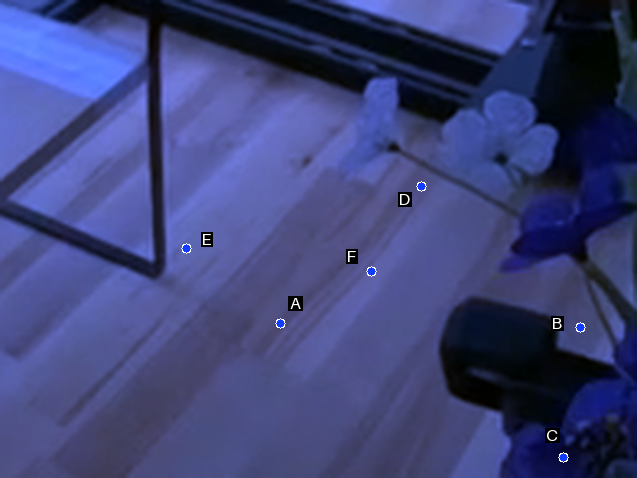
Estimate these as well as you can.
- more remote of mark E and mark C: mark E
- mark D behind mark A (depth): 109 mm
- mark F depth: 634 mm
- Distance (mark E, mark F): 111 mm
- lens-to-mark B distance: 618 mm
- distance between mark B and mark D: 144 mm
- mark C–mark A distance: 233 mm
